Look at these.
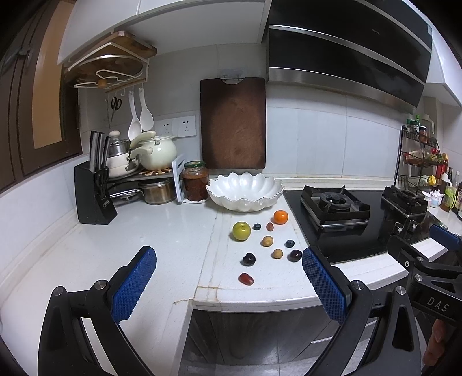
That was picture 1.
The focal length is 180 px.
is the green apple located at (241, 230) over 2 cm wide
yep
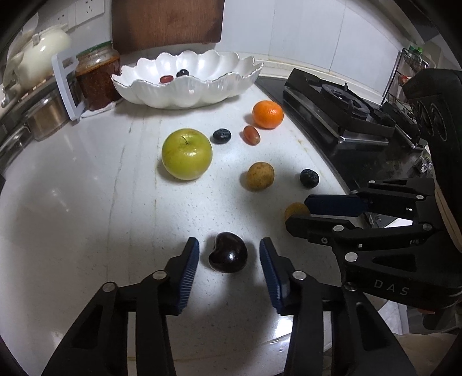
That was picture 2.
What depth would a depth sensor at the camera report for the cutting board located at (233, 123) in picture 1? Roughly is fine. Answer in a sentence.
Relative to the camera, the cutting board located at (233, 123) in picture 1 sits at a depth of 68 cm.
